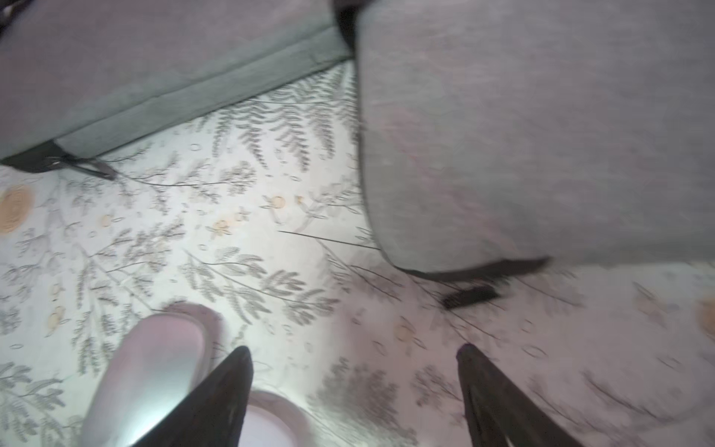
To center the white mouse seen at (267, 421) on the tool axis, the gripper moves 44 mm to the left and 52 mm down.
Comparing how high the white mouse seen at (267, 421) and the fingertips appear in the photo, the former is lower.
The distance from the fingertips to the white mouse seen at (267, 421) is 68 mm.
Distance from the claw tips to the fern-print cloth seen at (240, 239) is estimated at 112 mm.
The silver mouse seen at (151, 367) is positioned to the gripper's left.
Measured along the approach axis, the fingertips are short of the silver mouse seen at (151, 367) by 25 mm.
